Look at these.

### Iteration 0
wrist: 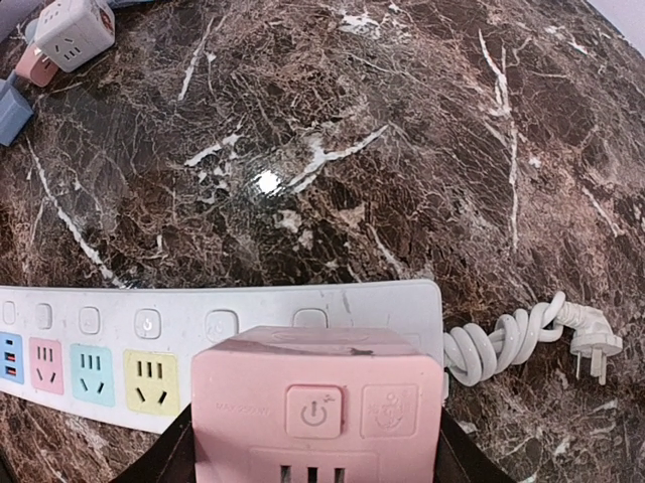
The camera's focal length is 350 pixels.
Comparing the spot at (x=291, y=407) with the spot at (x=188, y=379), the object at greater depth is the spot at (x=188, y=379).
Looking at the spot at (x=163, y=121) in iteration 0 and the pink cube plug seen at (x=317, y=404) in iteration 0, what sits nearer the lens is the pink cube plug seen at (x=317, y=404) in iteration 0.
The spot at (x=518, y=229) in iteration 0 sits 18.0 cm from the camera.

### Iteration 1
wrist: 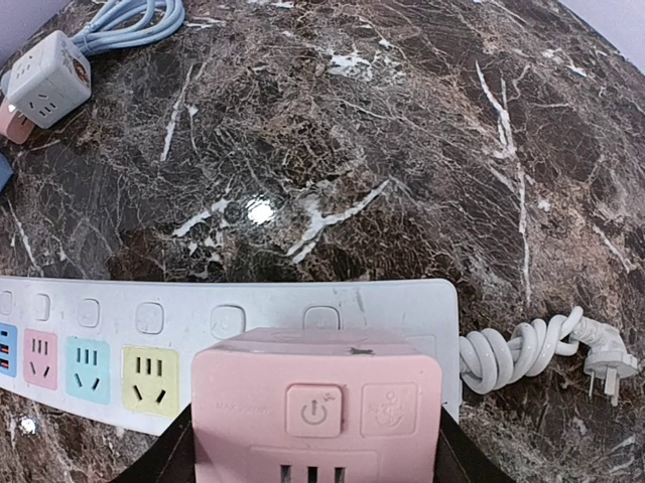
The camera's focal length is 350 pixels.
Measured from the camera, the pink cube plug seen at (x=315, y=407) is 6.9 cm away.

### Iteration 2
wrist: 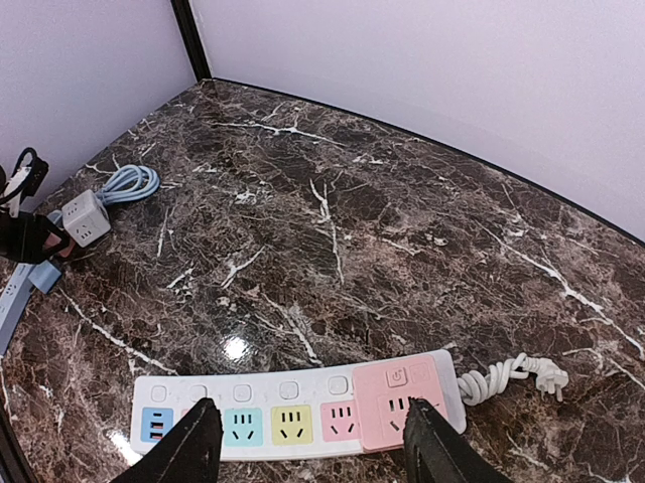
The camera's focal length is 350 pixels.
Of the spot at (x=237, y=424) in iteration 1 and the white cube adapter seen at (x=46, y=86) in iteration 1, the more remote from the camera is the white cube adapter seen at (x=46, y=86) in iteration 1.
